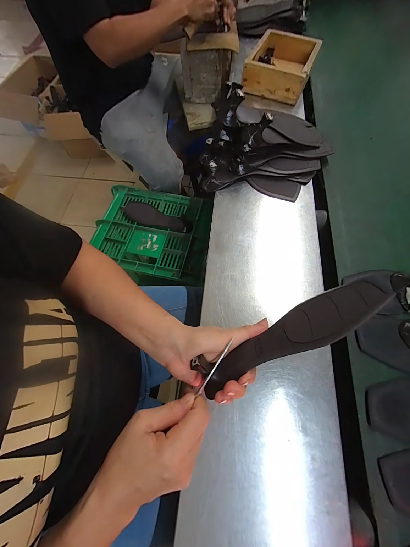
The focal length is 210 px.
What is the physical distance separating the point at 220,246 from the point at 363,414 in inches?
12.87

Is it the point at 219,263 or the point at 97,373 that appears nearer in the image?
the point at 97,373

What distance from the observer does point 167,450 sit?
0.639ft

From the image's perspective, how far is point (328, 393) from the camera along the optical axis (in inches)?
11.64

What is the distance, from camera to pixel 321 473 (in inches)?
10.28

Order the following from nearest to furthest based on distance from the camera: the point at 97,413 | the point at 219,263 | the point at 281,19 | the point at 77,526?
the point at 77,526, the point at 97,413, the point at 219,263, the point at 281,19

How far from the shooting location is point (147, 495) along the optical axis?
0.20 meters

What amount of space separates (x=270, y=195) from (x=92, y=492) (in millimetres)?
487

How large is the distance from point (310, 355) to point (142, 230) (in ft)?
1.87

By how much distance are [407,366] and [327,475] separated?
197 mm

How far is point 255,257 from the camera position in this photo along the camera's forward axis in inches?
14.83

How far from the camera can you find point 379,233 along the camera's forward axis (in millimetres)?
423

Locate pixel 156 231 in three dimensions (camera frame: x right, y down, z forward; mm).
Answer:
(-155, -132, 680)

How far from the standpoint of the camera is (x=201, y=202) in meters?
0.70

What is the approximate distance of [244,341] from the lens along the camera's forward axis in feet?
0.84

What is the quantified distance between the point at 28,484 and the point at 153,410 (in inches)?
4.12

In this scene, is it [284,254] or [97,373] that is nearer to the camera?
[97,373]

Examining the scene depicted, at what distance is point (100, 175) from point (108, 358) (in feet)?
5.65

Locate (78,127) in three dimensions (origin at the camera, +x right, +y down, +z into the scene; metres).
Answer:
(-0.848, -0.976, 1.438)

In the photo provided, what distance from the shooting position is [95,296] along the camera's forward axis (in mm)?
283

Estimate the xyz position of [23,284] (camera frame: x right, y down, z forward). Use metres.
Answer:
(-0.175, 0.010, 0.207)

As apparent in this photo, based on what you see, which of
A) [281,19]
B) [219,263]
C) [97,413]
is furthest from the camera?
[281,19]

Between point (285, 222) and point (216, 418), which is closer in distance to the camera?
point (216, 418)
